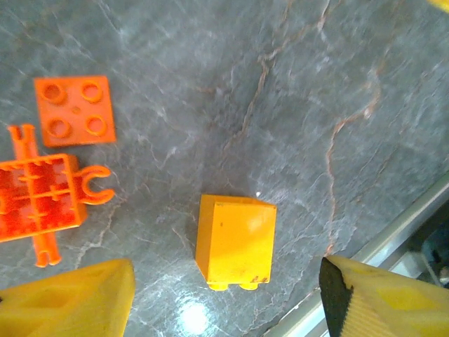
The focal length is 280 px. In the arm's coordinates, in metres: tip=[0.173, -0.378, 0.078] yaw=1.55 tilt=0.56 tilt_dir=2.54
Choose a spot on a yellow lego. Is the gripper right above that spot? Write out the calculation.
Yellow lego: at (236, 226)
Spot straight below the gripper: (194, 239)
Offset right in the image: about 0.016 m
Offset up in the image: about 0.007 m
Image right, in the arm's axes = (cos(yaw), sin(yaw)) = (cos(1.55), sin(1.55)) = (0.021, 1.000)
Image up, in the arm's axes = (-sin(yaw), cos(yaw)) = (-1.000, 0.021)
Move = offset right * image right + offset up * image up = 0.016 * (0.021, 1.000) + 0.007 * (-1.000, 0.021) = (-0.007, 0.016) m
Goal = tip + move = (0.173, -0.378) + (-0.007, 0.016) = (0.166, -0.362) m
Distance to move = sqrt((-0.007)^2 + 0.016^2) = 0.017 m
Lined up (within 0.02 m)? 0.017 < 0.02, so yes
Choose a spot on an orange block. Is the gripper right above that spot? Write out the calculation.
Orange block: at (74, 104)
Spot straight below the gripper: (194, 239)
Offset right in the image: about -0.055 m
Offset up in the image: about 0.066 m
Image right, in the arm's axes = (cos(yaw), sin(yaw)) = (cos(1.55), sin(1.55)) = (0.021, 1.000)
Image up, in the arm's axes = (-sin(yaw), cos(yaw)) = (-1.000, 0.021)
Move = offset right * image right + offset up * image up = -0.055 * (0.021, 1.000) + 0.066 * (-1.000, 0.021) = (-0.067, -0.054) m
Goal = tip + move = (0.173, -0.378) + (-0.067, -0.054) = (0.106, -0.432) m
Distance to move = sqrt((-0.067)^2 + (-0.054)^2) = 0.086 m
Lined up (within 0.02 m)? 0.086 >= 0.02, so no
